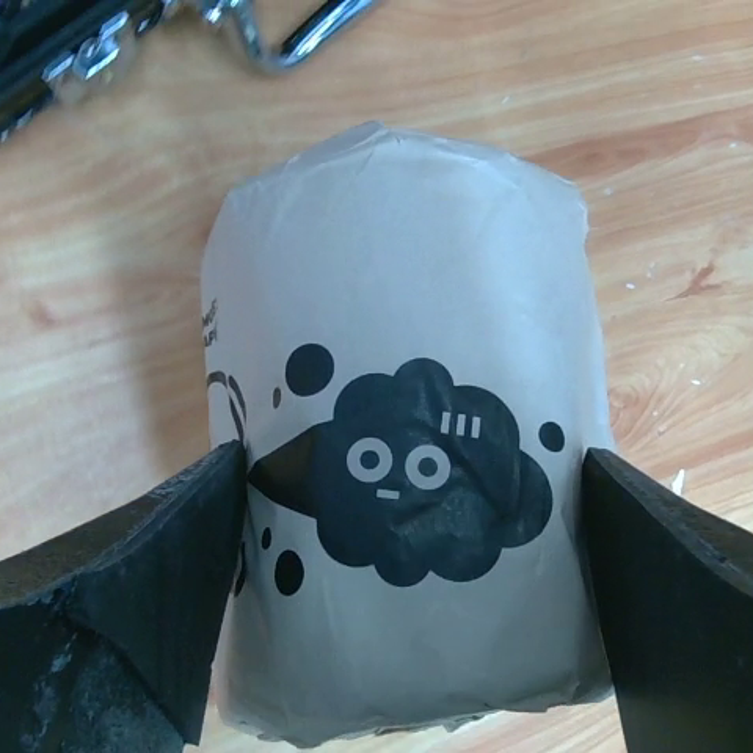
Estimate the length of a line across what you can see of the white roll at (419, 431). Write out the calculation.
Real size ≈ 8.4 cm
Edges: (212, 440), (609, 424)
Size in pixels = √((609 − 212)² + (440 − 424)²) = 397 px
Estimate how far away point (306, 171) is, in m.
0.138
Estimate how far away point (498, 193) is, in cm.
13.8
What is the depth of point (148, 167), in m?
0.226
